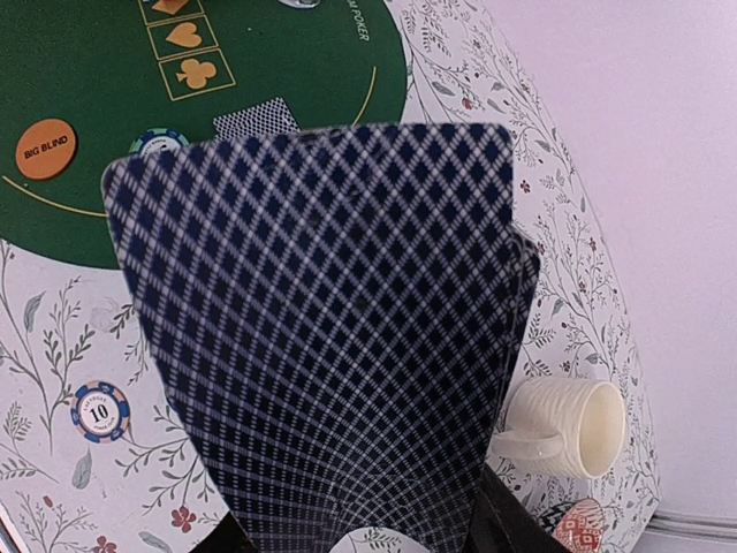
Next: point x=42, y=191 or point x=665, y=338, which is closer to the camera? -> Point x=42, y=191
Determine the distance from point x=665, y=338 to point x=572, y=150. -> 0.301 m
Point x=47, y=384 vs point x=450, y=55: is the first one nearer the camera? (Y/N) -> Y
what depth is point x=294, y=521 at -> 0.065 m
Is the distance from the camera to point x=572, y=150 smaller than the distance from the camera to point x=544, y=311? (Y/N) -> N
